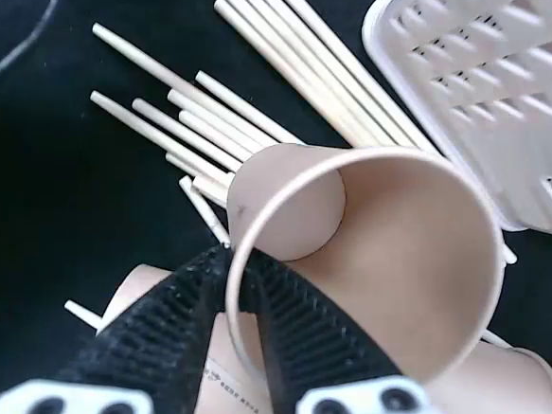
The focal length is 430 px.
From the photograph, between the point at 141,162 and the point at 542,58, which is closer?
the point at 542,58

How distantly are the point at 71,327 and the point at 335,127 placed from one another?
0.164 m

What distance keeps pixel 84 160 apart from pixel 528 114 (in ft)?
0.608

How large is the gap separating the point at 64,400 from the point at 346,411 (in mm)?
48

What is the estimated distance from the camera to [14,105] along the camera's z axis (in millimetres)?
194

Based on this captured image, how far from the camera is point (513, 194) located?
204 mm

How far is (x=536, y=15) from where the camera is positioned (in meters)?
0.120

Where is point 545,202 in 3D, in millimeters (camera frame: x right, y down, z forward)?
(113, -2, 186)

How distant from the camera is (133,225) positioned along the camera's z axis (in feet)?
0.686

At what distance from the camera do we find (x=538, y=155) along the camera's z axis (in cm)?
16.6

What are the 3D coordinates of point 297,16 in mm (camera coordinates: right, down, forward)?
(10, -91, 205)

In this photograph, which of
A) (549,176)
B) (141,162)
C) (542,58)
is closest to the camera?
(542,58)

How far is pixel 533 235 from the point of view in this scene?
0.793 ft

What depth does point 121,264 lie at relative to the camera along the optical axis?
21.1cm

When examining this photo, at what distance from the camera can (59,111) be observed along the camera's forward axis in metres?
0.197

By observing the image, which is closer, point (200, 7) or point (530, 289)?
point (200, 7)

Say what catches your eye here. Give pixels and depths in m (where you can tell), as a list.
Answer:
- basket (493,84): 0.157 m
- paper cup (389,254)
- chopsticks (193,121): 0.205 m

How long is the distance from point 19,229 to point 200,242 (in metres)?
0.085
